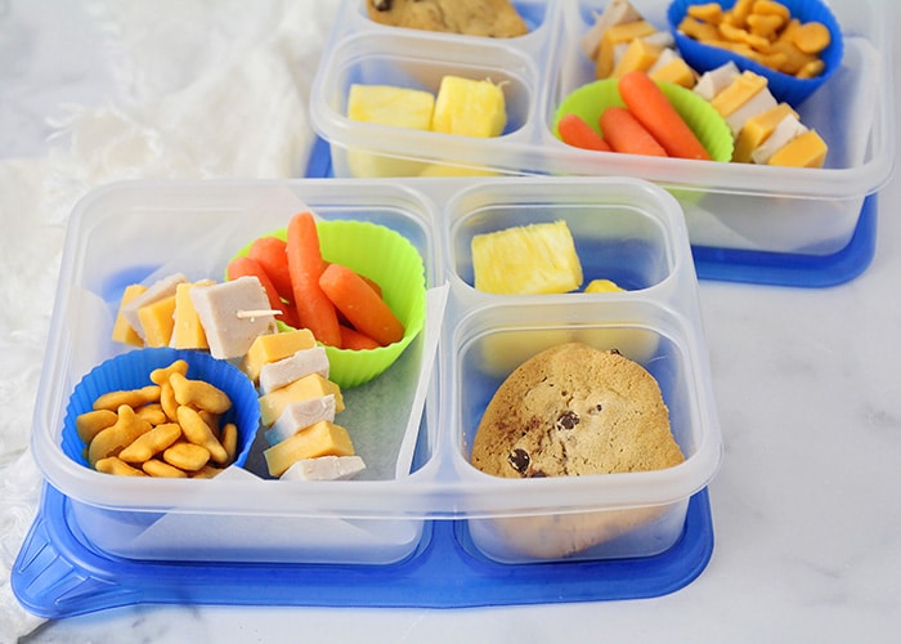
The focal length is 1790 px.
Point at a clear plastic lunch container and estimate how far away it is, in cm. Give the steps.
Pixel: (413, 388)
Opposite edges: (43, 383), (707, 367)
Size in pixels = sqrt((707 - 43)**2 + (383 - 367)**2) = 664 px
True size ~ 23.4 cm
Depth = focal length * true size / size in pixels = 1790 * 23.4 / 664 = 63.1 cm
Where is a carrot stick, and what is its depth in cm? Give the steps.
Pixel: (309, 281)
Opposite edges: (295, 215), (325, 343)
Size in pixels = sqrt((325 - 295)**2 + (343 - 215)**2) = 131 px
True size ~ 4.7 cm
Depth = focal length * true size / size in pixels = 1790 * 4.7 / 131 = 64.2 cm
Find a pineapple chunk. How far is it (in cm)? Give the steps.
Pixel: (527, 260)
Opposite edges: (473, 262), (578, 258)
Size in pixels = sqrt((578 - 473)**2 + (262 - 258)**2) = 105 px
True size ~ 3.9 cm
Depth = focal length * true size / size in pixels = 1790 * 3.9 / 105 = 66.5 cm
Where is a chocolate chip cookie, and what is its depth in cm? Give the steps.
Pixel: (574, 417)
Opposite edges: (479, 425), (667, 410)
Size in pixels = sqrt((667 - 479)**2 + (425 - 410)**2) = 189 px
True size ~ 6.4 cm
Depth = focal length * true size / size in pixels = 1790 * 6.4 / 189 = 60.6 cm
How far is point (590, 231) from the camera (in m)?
0.679
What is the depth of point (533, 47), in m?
0.746
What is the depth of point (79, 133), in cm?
72.8
